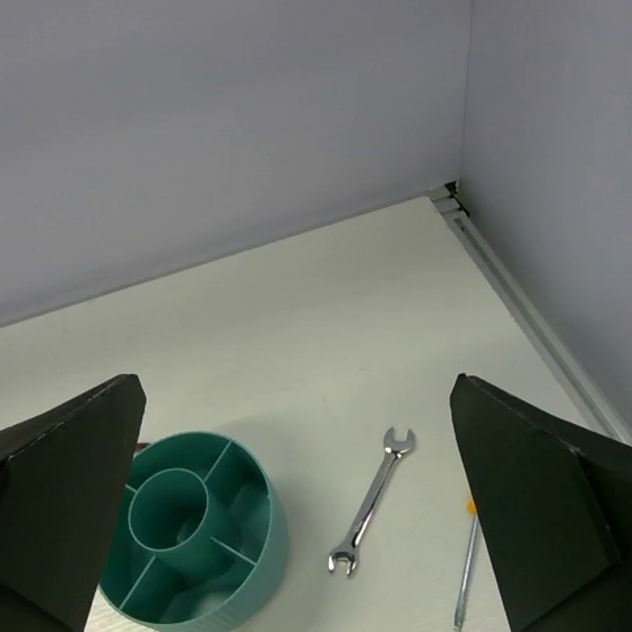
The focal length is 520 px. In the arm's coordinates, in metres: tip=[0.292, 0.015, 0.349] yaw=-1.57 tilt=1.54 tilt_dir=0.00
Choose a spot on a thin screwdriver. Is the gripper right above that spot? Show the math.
Thin screwdriver: at (468, 565)
Going straight down, the gripper lands at: (371, 609)
Offset right in the picture: about 0.081 m
Offset up in the picture: about 0.029 m
Picture right, in the arm's axes = (cos(yaw), sin(yaw)) = (cos(-1.57), sin(-1.57)) = (0.001, -1.000)
Picture up, in the arm's axes = (-sin(yaw), cos(yaw)) = (1.000, 0.001)
Move = offset right * picture right + offset up * picture up = 0.081 * (0.001, -1.000) + 0.029 * (1.000, 0.001) = (0.029, -0.081) m
New position = tip + move = (0.292, 0.015) + (0.029, -0.081) = (0.321, -0.066) m
Length of the move = sqrt(0.029^2 + (-0.081)^2) = 0.086 m
Lined up (within 0.02 m)? 0.086 >= 0.02, so no
